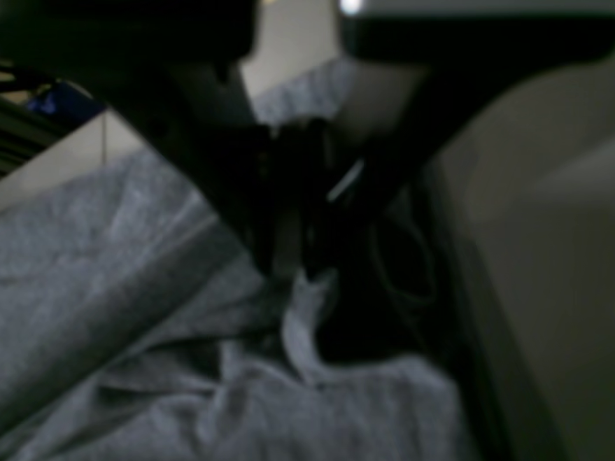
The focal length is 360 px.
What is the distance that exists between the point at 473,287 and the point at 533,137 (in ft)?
0.186

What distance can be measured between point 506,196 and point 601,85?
46mm

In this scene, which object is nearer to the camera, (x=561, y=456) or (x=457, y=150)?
(x=561, y=456)

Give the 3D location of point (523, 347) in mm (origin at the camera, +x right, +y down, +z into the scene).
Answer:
(63, 34, 112)

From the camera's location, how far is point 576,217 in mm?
118

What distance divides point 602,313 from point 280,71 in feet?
0.543

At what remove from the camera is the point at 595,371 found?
103mm

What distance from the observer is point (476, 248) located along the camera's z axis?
4.92 inches

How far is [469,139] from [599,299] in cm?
6.5

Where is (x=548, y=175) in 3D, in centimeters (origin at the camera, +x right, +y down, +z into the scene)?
(7.9, -1.8, 12.5)

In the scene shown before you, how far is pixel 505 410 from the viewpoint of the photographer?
108mm

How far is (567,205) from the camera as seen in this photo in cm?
12.0

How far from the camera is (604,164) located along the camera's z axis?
0.390 feet

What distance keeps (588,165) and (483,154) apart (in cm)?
2.9

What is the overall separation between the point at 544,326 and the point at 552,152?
57 mm

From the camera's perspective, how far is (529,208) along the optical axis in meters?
0.124

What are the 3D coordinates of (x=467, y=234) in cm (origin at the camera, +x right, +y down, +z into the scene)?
(5.5, 0.2, 12.7)

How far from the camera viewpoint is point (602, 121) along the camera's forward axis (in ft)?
0.402

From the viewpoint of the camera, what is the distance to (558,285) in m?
0.113
